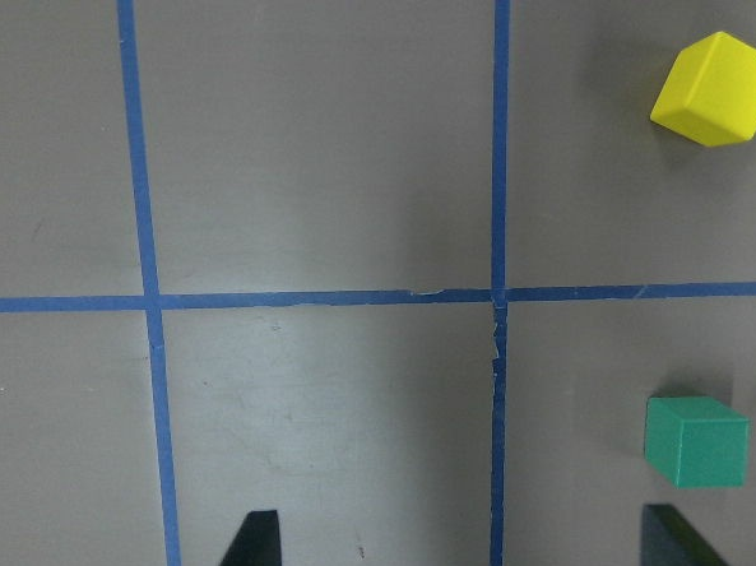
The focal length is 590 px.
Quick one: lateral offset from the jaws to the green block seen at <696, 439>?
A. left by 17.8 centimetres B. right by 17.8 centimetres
B. right by 17.8 centimetres
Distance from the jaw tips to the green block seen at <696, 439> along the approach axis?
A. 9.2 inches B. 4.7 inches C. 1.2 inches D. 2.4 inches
A. 9.2 inches
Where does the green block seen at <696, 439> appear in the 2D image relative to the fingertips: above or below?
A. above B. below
A. above
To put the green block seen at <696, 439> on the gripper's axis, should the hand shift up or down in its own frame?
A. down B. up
A. down
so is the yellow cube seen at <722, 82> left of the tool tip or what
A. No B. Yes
A. No
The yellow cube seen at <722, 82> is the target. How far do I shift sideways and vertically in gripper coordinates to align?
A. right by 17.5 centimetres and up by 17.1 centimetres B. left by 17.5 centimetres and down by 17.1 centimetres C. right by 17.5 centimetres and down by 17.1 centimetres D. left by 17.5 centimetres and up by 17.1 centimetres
A. right by 17.5 centimetres and up by 17.1 centimetres
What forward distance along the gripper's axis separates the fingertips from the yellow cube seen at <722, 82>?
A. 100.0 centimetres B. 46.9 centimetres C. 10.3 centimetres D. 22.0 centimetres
D. 22.0 centimetres
